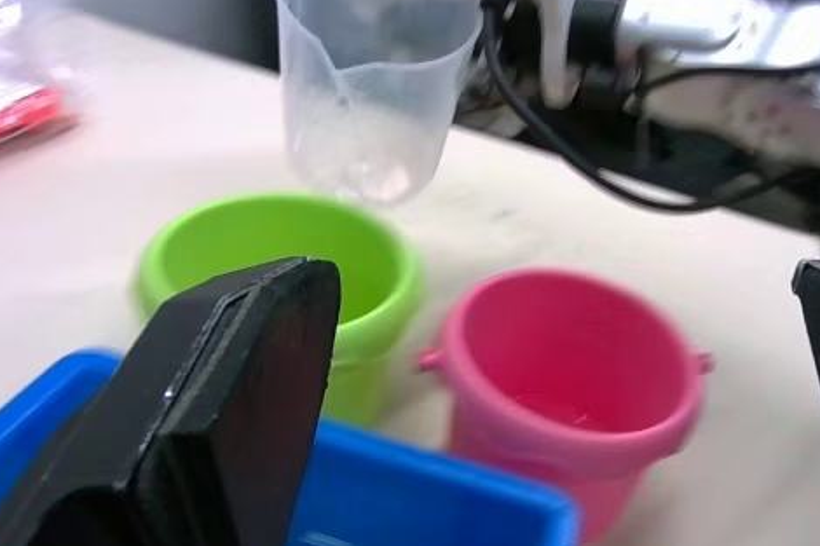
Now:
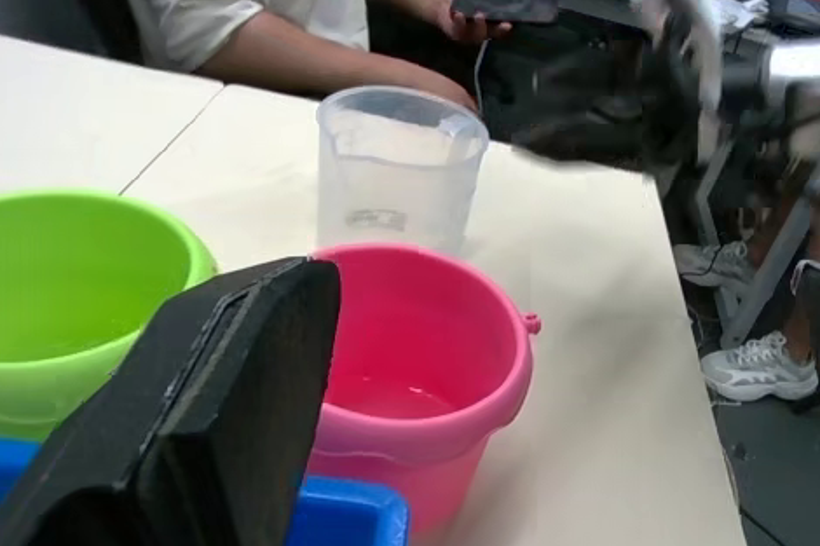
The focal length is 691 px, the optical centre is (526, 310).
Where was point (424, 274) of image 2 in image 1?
[602, 299]
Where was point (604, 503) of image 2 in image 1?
out of view
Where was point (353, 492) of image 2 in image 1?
[530, 492]
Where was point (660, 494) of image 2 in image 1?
out of view
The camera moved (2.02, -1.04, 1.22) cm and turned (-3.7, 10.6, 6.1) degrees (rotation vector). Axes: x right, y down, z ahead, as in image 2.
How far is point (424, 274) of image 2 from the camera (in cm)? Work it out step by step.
Same point in image 1: (602, 299)
Lens distortion: small
Corrected for the turn = (602, 299) rotated by (3.7, -10.6, -6.1) degrees = (470, 253)
Shift in x = 470 - 424 = 46 px
Pixels from centre = 470 - 526 = -56 px
Depth = (focal length · move right - pixels from centre · move ahead) / shift = (691 · 2.02 - (-56) · 1.22) / 46 = (1395.82 - (-68.32)) / 46 = 1464.14 / 46 = 31.8 cm
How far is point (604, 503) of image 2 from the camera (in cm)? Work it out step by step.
Same point in image 1: out of view, so can't triangulate
Depth ≈ 35.5 cm
